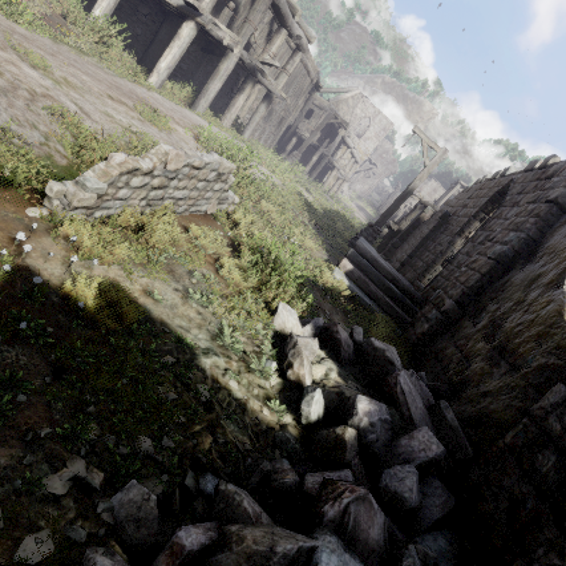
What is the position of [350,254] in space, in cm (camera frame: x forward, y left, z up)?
(1048, -172, 72)

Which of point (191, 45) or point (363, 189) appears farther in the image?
point (363, 189)

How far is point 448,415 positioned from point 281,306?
92.4 inches

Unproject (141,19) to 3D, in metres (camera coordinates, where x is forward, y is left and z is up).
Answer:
(14.42, 4.58, 8.72)

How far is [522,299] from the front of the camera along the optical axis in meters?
6.20

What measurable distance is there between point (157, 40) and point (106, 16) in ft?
6.54

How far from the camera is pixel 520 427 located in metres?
3.79

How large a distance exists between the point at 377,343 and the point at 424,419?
117 cm

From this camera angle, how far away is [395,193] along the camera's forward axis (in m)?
76.3

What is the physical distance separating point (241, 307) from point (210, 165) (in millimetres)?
2171

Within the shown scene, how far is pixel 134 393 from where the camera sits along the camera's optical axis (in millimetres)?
3150

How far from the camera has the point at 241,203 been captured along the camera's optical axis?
8.92m

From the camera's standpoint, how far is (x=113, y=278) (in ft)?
12.9

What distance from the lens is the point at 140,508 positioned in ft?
8.23

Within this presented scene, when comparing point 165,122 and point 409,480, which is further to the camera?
point 165,122

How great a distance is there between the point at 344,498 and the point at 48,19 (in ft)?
40.3

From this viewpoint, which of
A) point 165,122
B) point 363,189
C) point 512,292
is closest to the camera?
point 512,292

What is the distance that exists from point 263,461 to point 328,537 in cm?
86

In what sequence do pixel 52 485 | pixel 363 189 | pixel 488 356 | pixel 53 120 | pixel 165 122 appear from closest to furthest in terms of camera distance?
pixel 52 485
pixel 53 120
pixel 488 356
pixel 165 122
pixel 363 189

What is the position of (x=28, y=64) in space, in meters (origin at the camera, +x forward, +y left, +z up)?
(6.46, 3.61, 3.15)

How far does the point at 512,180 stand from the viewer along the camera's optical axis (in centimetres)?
1185

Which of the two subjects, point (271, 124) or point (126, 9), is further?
point (271, 124)

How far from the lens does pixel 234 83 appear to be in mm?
19810
